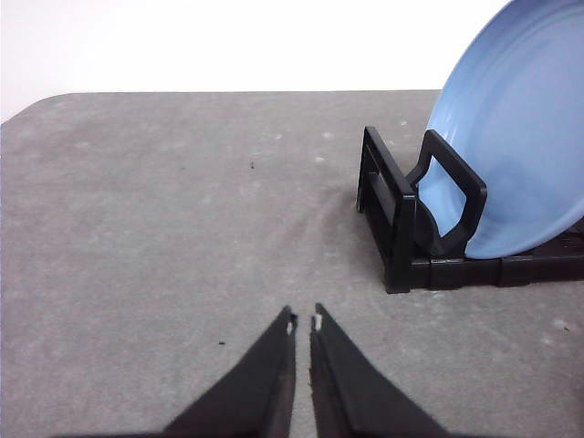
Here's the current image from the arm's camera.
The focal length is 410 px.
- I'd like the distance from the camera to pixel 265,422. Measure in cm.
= 7.0
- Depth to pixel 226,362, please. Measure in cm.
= 24.5
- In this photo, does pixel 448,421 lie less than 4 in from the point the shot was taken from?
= no
